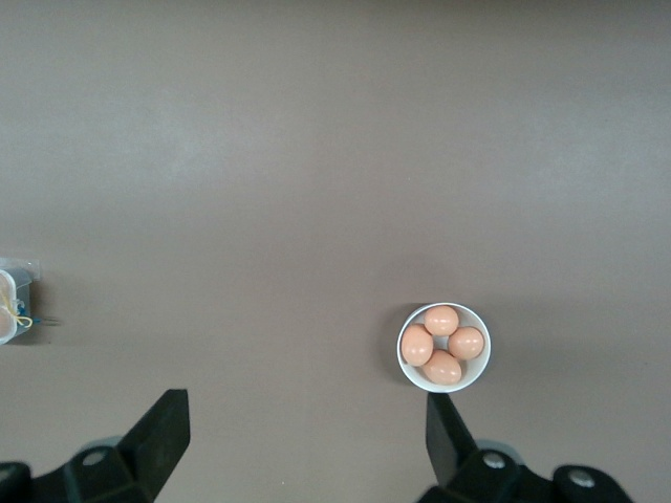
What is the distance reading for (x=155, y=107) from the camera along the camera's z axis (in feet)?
1.739

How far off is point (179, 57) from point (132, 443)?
533 millimetres

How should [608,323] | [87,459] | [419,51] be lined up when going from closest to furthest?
1. [87,459]
2. [419,51]
3. [608,323]

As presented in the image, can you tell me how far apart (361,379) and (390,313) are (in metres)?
0.103

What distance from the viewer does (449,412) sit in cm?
12.8

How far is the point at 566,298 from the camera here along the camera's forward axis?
55.2 centimetres

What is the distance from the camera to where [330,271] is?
55.3 centimetres

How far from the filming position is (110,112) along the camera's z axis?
0.532m

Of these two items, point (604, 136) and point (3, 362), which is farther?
point (3, 362)

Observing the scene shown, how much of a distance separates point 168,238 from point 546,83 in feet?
1.772

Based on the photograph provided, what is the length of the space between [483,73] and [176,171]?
1.385 ft

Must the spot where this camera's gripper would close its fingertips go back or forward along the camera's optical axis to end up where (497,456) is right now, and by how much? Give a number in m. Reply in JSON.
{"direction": "back", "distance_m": 0.060}

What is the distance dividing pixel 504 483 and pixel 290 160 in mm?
485

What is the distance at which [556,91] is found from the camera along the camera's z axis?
521mm

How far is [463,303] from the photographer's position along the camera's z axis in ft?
1.820

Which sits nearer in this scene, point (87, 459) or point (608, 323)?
point (87, 459)

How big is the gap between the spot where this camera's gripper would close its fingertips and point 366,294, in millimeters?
395

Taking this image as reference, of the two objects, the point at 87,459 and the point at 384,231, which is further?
the point at 384,231

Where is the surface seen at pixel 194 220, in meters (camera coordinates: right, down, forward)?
(-0.194, -0.044, 0.547)

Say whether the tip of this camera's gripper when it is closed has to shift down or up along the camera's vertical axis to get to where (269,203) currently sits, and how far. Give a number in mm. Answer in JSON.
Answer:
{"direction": "up", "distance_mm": 126}

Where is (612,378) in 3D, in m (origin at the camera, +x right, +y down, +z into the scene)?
(0.385, 0.176, 0.563)

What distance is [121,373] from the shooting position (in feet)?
1.880

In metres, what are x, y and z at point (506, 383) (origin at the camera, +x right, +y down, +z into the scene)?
(0.237, 0.182, 0.566)

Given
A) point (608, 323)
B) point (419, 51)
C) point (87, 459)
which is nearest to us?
point (87, 459)

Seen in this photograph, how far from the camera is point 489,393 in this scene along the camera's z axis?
1.863ft

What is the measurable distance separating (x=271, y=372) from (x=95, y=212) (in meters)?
0.325

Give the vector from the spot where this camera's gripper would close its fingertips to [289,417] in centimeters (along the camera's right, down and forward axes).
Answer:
(-5.8, 17.5, 41.3)
